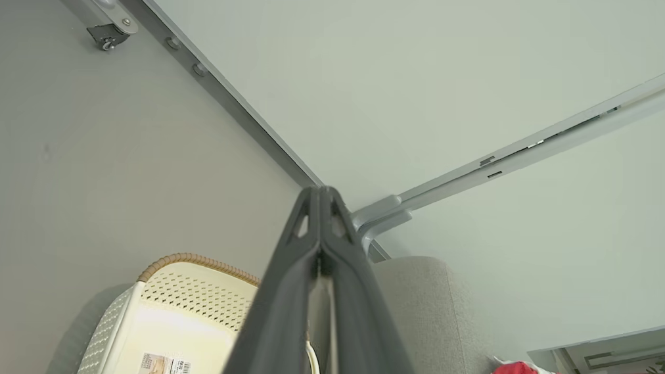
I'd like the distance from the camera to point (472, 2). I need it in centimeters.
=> 60.9 centimeters.
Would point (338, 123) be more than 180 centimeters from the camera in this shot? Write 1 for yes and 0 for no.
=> 0
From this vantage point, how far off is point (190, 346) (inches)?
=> I'd say 20.0 inches.
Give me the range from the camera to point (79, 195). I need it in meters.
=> The camera is 0.470 meters from point (79, 195).
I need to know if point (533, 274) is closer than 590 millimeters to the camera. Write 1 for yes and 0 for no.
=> 0
